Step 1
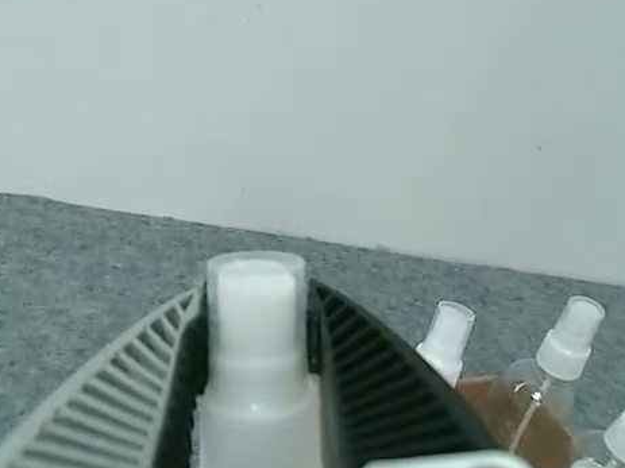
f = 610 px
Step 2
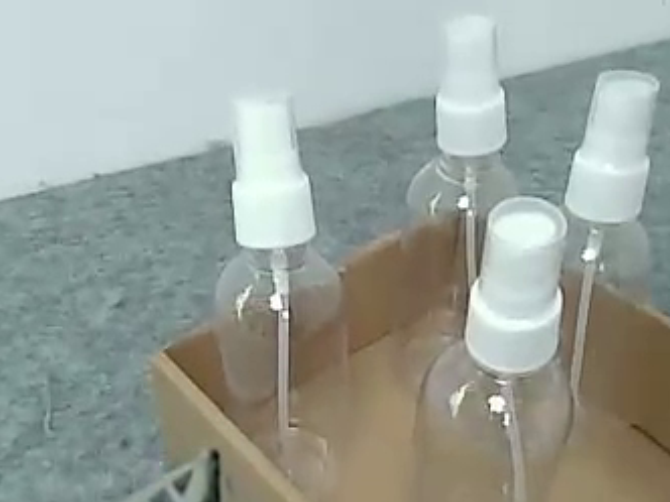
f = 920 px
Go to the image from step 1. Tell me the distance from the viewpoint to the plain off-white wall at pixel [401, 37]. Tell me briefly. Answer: About 0.516m from the camera.
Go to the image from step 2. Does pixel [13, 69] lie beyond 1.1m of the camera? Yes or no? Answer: No
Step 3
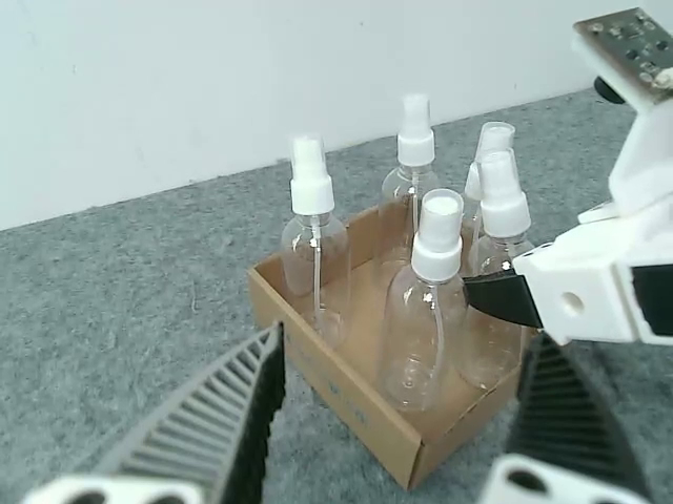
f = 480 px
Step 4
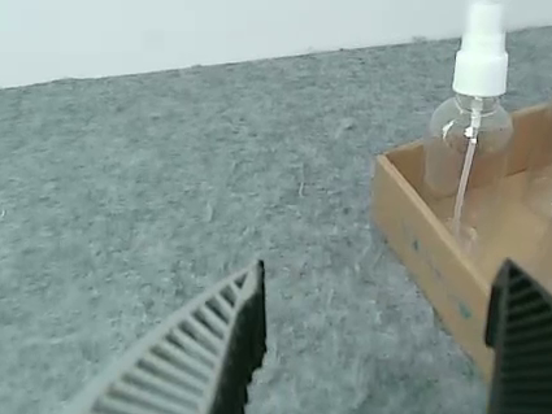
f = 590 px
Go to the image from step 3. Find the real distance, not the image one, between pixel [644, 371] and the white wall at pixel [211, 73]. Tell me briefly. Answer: Roughly 0.482m in a straight line.
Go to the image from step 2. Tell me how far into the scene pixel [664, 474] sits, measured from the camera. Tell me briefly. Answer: Close to 0.383m.
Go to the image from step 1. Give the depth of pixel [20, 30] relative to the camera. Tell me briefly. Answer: Around 0.485m.
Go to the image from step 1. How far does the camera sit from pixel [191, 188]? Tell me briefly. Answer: Looks like 0.599m.
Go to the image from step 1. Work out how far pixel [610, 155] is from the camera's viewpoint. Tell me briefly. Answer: 0.605m or so.
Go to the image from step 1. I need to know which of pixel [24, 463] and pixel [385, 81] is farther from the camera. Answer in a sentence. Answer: That's pixel [385, 81].
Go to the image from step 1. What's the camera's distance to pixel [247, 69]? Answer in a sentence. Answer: It's 0.537m away.
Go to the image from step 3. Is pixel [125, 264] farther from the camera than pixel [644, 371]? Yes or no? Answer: Yes
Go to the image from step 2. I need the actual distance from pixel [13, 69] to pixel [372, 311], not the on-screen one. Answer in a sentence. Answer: They're about 0.268m apart.
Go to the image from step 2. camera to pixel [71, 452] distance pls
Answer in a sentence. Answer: It's 0.401m away.
